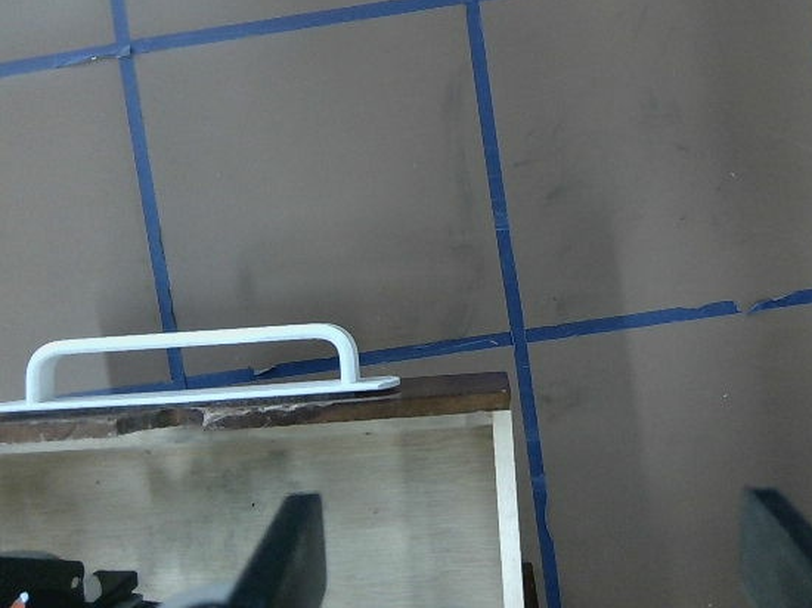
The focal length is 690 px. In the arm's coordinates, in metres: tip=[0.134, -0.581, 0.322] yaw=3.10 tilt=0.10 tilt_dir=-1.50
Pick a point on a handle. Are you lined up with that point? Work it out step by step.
Handle: pixel (40, 371)
Where the gripper would land: (503, 335)
Error right in the image ~ -0.235 m
Error up in the image ~ 0.004 m
Image right, in the arm's axes = (cos(yaw), sin(yaw)) = (cos(3.10), sin(3.10)) = (-0.999, 0.042)
Image up, in the arm's axes = (-sin(yaw), cos(yaw)) = (-0.042, -0.999)
Move = error right * image right + error up * image up = -0.235 * (-0.999, 0.042) + 0.004 * (-0.042, -0.999) = (0.235, -0.014) m
New position = tip + move = (0.134, -0.581) + (0.235, -0.014) = (0.369, -0.595) m
Distance to move = sqrt(0.235**2 + (-0.014)**2) = 0.235 m
Lined up (within 0.02 m)? 0.235 >= 0.02, so no
